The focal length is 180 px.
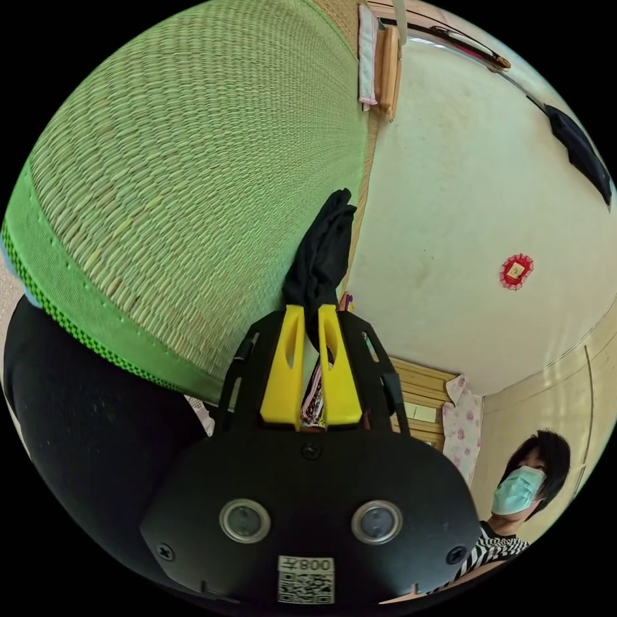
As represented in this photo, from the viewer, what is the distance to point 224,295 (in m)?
0.11

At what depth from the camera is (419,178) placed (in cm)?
64.1

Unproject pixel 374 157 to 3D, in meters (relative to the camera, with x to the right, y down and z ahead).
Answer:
(0.304, -0.700, 0.649)

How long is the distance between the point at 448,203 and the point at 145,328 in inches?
43.35

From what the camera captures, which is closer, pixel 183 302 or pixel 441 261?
pixel 183 302

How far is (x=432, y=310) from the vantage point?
1231 millimetres

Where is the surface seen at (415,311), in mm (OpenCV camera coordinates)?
(846, 20, 1306)

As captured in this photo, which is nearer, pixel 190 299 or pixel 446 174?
pixel 190 299

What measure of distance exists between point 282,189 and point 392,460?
0.614 feet

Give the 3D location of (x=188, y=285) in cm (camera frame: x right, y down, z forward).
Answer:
(-5.7, -1.1, 7.6)

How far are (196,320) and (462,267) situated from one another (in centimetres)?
128.9

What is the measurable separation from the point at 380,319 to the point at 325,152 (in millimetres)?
1488

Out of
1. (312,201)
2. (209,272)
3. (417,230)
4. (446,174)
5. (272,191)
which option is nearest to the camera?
(209,272)

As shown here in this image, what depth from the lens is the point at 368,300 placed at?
140.9 centimetres

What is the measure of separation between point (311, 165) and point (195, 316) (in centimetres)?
20.6

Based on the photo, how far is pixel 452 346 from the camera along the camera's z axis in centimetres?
143.4

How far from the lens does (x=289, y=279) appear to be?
22.5 centimetres

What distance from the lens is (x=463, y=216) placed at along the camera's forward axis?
66.5cm

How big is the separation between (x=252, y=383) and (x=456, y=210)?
1.10m

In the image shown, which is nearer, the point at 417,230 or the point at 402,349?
the point at 417,230

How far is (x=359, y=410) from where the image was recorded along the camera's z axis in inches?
2.45

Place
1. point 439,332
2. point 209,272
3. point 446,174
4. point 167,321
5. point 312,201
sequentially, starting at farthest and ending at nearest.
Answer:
point 439,332 > point 446,174 > point 312,201 > point 209,272 > point 167,321

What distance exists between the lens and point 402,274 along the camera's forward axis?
1.10 m
